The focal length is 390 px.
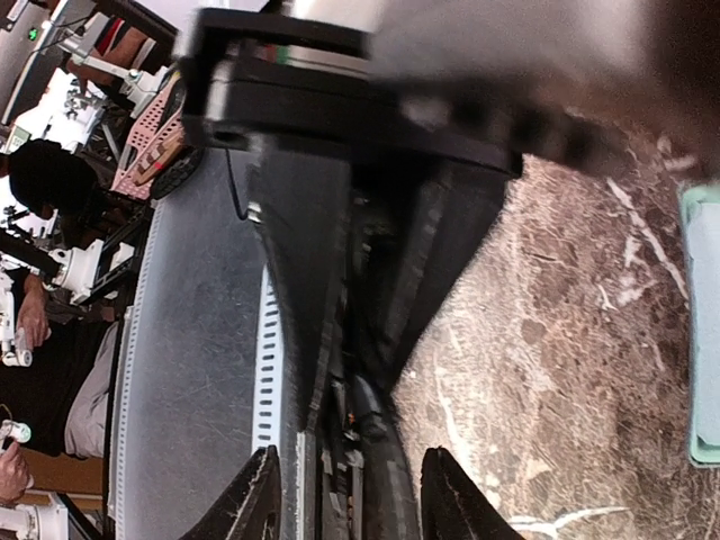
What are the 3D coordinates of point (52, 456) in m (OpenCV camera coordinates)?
(-0.774, 0.483, 0.718)

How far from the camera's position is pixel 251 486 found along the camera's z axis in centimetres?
7.3

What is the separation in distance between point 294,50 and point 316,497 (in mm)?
109

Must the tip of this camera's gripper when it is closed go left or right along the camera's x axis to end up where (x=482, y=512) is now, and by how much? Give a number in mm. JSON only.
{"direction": "right", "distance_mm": 25}

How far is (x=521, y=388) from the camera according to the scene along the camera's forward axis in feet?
0.702

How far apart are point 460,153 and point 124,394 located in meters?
0.664

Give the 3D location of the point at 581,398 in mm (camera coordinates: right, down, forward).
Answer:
(135, 75, 189)

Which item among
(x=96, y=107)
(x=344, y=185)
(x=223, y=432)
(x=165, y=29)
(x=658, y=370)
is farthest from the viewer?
(x=96, y=107)

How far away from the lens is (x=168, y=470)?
0.410 metres

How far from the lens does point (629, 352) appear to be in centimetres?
17.9

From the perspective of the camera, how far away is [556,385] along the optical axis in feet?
0.660

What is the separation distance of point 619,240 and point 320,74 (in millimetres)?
219

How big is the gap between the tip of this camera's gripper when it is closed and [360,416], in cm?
1.5

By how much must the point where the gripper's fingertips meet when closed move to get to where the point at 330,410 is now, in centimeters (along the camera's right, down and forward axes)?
(-0.5, -1.5, 0.5)

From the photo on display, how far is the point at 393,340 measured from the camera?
93 mm

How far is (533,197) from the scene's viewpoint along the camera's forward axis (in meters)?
0.247

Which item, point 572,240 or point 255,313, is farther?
point 255,313

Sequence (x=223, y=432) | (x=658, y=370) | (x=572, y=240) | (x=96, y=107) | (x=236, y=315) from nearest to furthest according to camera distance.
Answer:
(x=658, y=370) → (x=572, y=240) → (x=223, y=432) → (x=236, y=315) → (x=96, y=107)

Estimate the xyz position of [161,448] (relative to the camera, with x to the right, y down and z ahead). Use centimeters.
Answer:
(-24.8, 23.4, 43.1)

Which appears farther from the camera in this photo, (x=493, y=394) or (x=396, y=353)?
(x=493, y=394)

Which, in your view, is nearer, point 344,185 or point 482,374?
point 344,185

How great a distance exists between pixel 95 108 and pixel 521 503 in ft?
12.139

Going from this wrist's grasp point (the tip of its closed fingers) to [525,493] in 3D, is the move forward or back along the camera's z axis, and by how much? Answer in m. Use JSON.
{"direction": "forward", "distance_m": 0.095}

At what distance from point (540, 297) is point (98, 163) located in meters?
3.552

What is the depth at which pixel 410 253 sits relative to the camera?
85mm

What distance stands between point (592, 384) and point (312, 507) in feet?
0.589

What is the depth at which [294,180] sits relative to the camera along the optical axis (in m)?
0.074
